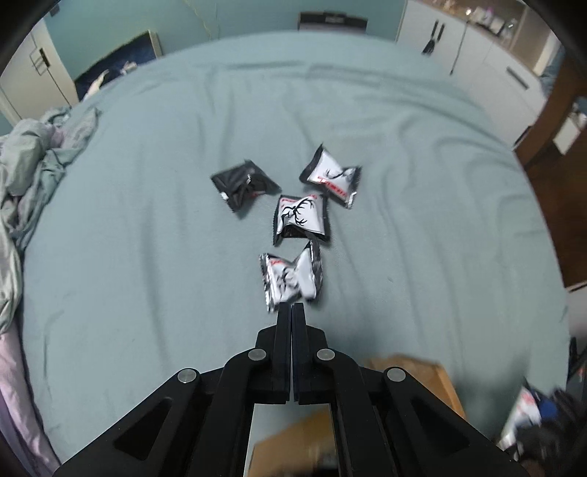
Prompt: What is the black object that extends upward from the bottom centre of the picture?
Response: A black gripper

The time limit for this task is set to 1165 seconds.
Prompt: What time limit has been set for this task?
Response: The time limit for this task is 1165 seconds.

Prompt: Pixel 366,258 and pixel 419,116: which is further from the camera?
Response: pixel 419,116

Prompt: Distance from camera to pixel 187,196: does it exceed 10 cm?
Response: yes

Prompt: Next: pixel 307,215 or the bed seen at 422,154, which is closer to the camera?
Response: pixel 307,215

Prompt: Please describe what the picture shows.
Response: The picture shows a black gripper above a bed with a pale grey-green sheet, on which four small shiny packets lie, with an open brown container near the bottom edge.

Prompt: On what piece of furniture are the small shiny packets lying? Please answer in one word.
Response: Bed

